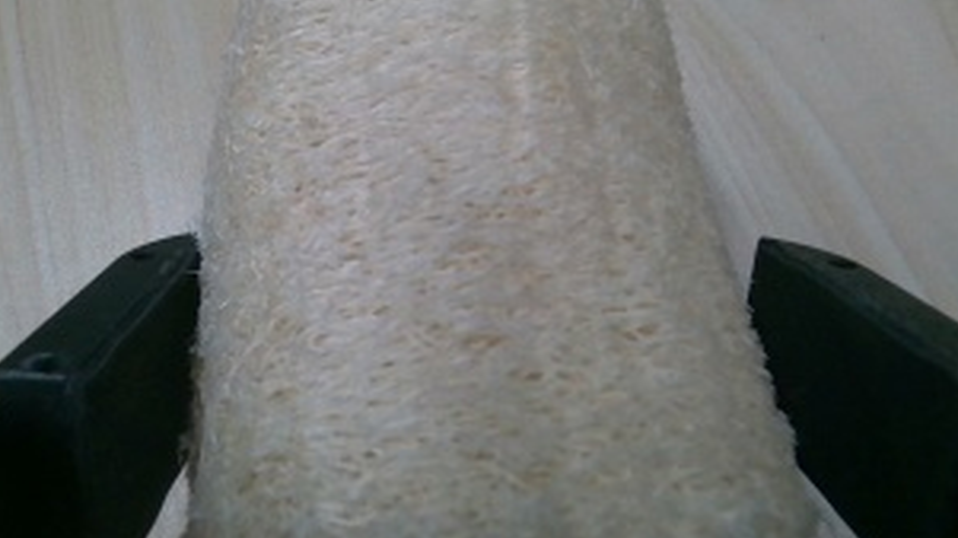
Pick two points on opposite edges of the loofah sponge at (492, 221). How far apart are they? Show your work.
True size ≈ 4.9 cm
Endpoints: (205, 221), (711, 221)
Apparent size = 711 - 205 = 506 px
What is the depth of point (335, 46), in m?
0.070
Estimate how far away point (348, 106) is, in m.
0.067
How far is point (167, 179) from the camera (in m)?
0.134
